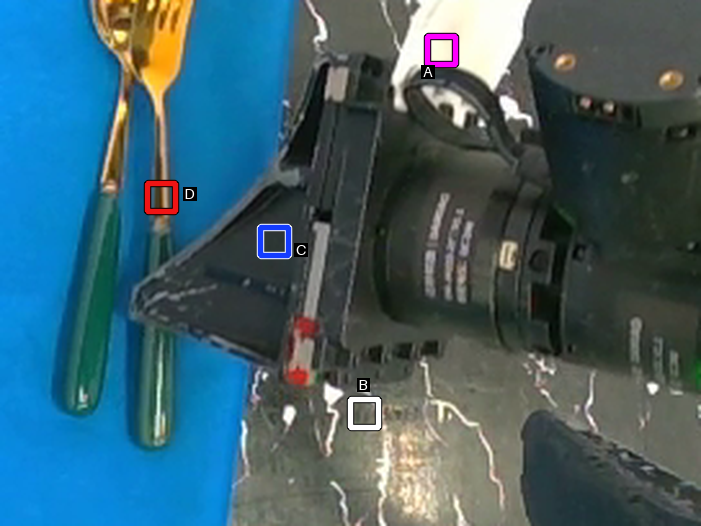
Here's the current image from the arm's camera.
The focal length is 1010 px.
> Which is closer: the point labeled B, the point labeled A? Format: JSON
{"value": "point labeled A"}
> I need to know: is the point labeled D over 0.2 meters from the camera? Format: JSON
{"value": true}
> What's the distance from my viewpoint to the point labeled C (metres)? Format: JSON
{"value_m": 0.327}
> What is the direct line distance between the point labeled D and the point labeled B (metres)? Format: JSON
{"value_m": 0.122}
